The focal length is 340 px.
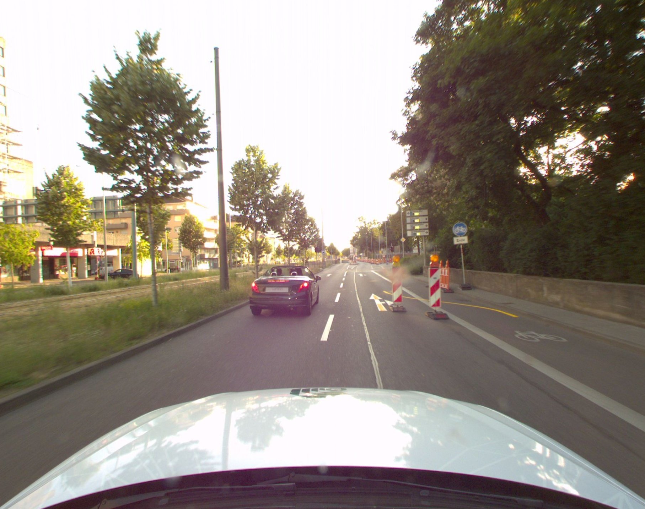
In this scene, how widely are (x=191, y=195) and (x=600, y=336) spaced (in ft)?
30.0

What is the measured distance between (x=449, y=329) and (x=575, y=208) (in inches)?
239

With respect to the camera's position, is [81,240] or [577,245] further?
[81,240]

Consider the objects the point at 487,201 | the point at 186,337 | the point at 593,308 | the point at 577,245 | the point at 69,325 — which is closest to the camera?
the point at 186,337

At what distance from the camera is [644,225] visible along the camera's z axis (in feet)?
27.4

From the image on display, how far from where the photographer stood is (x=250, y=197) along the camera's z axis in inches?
676

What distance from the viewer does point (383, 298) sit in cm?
1318

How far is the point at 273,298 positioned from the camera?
8.97 m

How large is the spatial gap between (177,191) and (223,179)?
466cm

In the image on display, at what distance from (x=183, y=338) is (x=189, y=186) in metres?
4.40

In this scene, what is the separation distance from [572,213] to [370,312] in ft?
21.2

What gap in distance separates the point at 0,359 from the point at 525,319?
991cm

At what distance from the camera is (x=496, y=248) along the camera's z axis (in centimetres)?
1688

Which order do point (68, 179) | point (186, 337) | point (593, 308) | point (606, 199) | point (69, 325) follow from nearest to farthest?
point (186, 337) < point (69, 325) < point (593, 308) < point (606, 199) < point (68, 179)

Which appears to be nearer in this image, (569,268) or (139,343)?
(139,343)

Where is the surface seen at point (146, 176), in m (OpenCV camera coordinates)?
(-4.38, -1.91, 8.40)

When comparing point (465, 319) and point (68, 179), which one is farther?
point (68, 179)

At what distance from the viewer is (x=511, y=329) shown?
7.27 metres

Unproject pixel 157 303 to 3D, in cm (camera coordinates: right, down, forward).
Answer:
(-433, 127, 887)

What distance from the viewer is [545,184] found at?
15.0 metres

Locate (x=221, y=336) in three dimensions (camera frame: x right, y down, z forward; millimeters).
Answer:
(-2039, 1622, 6810)

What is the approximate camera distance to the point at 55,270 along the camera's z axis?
54.8 m

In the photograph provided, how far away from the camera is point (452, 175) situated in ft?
47.6
